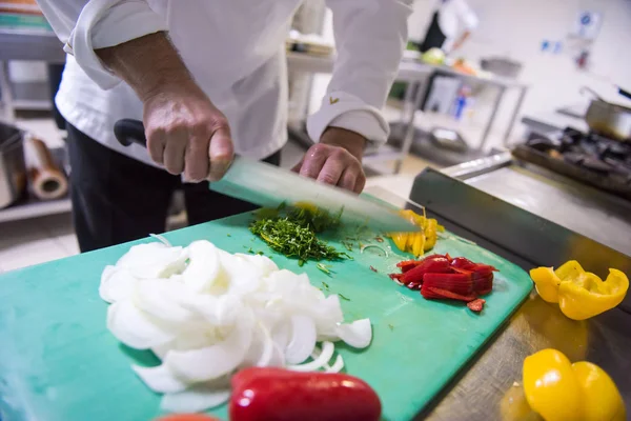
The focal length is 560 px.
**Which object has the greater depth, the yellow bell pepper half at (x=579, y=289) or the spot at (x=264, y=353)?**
yellow bell pepper half at (x=579, y=289)

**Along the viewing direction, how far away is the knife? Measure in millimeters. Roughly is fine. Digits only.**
584

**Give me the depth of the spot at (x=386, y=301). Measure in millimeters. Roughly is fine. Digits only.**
542

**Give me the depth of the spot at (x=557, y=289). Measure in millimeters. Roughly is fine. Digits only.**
575

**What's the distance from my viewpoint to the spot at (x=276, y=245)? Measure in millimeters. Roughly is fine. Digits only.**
580

